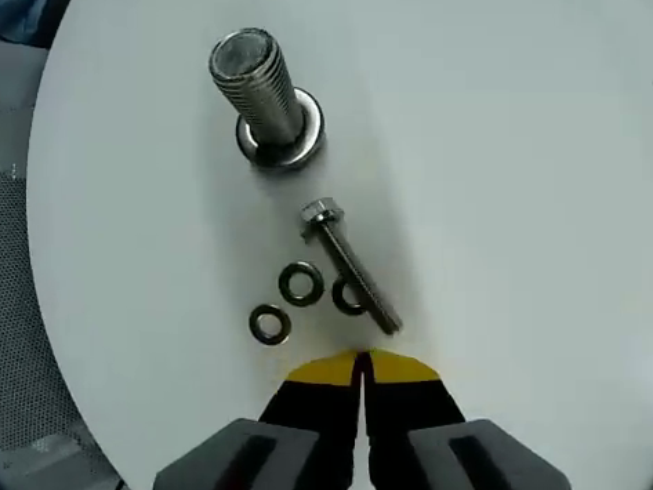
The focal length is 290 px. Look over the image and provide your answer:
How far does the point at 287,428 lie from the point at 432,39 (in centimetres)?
18.1

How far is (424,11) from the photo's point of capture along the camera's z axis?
12.0 cm

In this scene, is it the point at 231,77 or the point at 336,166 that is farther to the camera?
the point at 336,166

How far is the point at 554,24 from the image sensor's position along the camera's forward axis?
11.4 cm

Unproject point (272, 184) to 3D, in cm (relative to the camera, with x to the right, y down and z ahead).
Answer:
(-2.4, -2.6, 12.5)

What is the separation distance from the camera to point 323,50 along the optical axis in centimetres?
12.3

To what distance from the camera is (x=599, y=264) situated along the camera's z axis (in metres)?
0.117

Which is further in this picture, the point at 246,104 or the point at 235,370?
the point at 235,370

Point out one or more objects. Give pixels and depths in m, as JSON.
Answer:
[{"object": "stud", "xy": [256, 77], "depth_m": 0.062}]

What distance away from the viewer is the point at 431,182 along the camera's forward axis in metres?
0.122

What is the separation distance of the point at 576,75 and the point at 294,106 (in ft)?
0.623

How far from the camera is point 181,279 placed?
12.8cm

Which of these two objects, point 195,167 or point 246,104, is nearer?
point 246,104

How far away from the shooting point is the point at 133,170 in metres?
0.129

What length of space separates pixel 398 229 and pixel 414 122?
0.051 metres

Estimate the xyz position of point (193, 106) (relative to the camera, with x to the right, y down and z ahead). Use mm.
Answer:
(-70, -69, 127)

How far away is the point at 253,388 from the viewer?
128 mm

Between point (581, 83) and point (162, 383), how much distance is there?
32.0 centimetres
